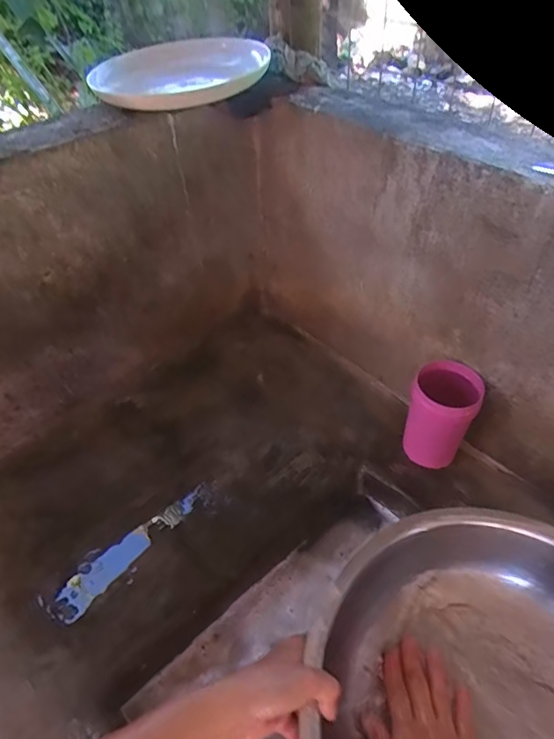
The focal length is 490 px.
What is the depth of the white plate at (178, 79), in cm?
72.1
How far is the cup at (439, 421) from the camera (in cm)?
66.7
